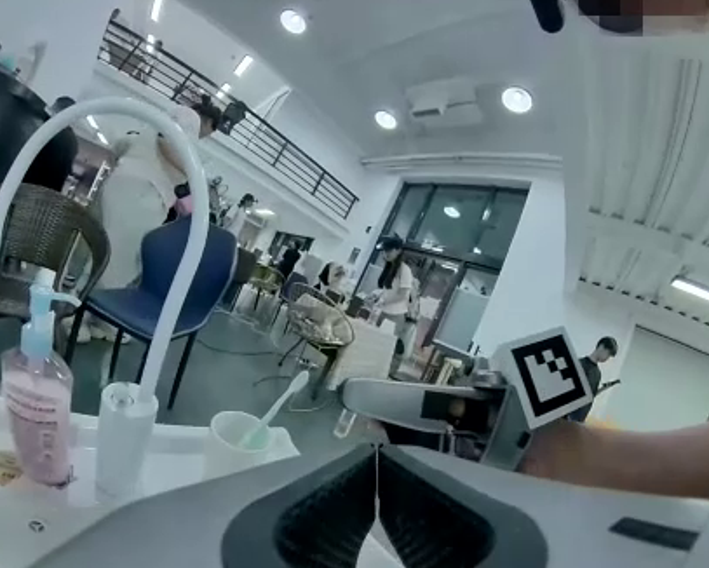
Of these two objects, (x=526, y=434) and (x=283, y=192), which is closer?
(x=526, y=434)

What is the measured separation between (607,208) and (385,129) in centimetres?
536.9

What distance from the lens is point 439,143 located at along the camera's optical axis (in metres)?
5.570

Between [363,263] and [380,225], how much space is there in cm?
103.8

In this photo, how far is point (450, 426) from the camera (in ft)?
0.572

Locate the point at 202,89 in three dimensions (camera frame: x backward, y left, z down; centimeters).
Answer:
(-446.4, 312.8, -405.8)

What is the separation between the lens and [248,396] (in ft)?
4.702

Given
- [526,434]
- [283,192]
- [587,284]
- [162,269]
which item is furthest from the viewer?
[283,192]

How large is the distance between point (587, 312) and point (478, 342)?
5.811 ft

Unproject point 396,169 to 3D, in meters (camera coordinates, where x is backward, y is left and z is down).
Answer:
(-6.535, -1.049, -2.967)

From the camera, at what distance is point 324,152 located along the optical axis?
6363mm

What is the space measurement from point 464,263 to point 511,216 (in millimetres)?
1333

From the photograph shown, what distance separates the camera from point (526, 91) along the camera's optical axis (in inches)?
127.28

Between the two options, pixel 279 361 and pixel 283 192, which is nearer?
pixel 279 361

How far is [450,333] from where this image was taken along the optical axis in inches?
182.34

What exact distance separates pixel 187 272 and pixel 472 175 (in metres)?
5.966

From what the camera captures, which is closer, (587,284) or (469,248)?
(587,284)

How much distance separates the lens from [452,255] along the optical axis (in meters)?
5.165

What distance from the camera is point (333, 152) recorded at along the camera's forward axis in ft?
21.327

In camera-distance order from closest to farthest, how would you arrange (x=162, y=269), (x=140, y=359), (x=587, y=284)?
(x=162, y=269)
(x=140, y=359)
(x=587, y=284)

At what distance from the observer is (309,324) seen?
1560 mm

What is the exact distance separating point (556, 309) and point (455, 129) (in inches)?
163.56

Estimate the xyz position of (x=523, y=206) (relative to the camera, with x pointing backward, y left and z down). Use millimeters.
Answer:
(-4538, -3273, -1591)
